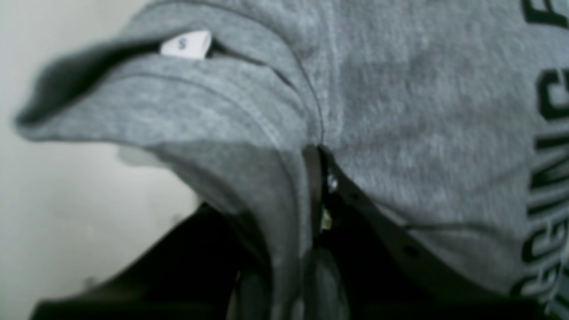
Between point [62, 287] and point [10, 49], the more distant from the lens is point [62, 287].
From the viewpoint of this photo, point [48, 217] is 4.3 in away.
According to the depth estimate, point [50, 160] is 4.1 in from the camera.
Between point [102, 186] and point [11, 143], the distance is 1.5 in.
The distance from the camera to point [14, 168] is 4.0 in.
